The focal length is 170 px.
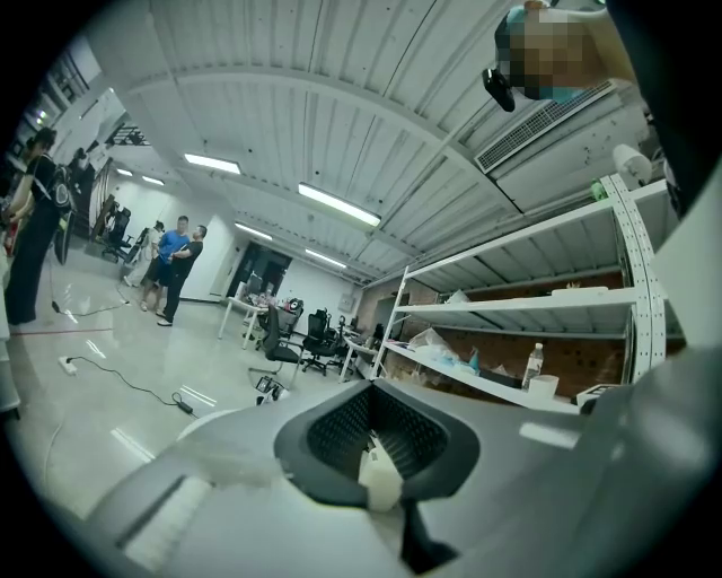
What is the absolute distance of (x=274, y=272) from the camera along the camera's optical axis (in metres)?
4.510

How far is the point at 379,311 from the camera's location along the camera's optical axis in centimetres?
309.9

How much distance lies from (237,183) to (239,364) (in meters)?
3.257

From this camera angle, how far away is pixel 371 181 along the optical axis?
1932 mm

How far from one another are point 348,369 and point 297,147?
4024mm

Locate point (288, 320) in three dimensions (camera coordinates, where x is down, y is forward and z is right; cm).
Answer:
(49.4, 296.2, -139.3)

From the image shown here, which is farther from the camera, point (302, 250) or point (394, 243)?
point (302, 250)

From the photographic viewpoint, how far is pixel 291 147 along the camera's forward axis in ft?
5.395

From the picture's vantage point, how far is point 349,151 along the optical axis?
1585mm

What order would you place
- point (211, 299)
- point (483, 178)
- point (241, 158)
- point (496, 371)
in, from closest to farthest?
point (496, 371) → point (483, 178) → point (241, 158) → point (211, 299)

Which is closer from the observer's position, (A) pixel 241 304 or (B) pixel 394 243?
(A) pixel 241 304

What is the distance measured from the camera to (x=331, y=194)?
1.935m

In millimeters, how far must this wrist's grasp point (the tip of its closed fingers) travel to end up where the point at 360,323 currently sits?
4656

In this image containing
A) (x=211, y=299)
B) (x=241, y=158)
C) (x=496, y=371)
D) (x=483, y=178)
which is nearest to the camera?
(x=496, y=371)

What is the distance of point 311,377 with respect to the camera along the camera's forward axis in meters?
2.478

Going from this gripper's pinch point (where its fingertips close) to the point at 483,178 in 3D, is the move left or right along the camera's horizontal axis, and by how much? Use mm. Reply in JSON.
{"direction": "right", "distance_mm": 1029}

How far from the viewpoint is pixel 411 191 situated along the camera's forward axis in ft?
5.971

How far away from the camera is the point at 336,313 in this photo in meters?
4.623

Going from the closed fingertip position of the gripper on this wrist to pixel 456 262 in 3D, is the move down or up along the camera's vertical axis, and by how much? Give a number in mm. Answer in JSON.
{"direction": "up", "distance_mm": 305}

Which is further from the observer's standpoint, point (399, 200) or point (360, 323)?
point (360, 323)

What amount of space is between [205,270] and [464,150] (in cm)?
529.8

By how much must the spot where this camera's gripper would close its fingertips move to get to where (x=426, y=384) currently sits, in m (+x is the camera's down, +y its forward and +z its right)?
(0.607, 0.992, 0.451)

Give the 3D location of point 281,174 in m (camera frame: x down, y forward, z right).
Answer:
(-1.848, 2.163, -1.273)

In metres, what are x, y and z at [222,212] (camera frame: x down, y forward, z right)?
(-2.016, 3.279, -3.514)

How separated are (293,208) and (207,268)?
2.752 m

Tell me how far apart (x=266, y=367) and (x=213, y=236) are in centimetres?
352.9

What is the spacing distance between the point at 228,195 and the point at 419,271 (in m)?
4.429
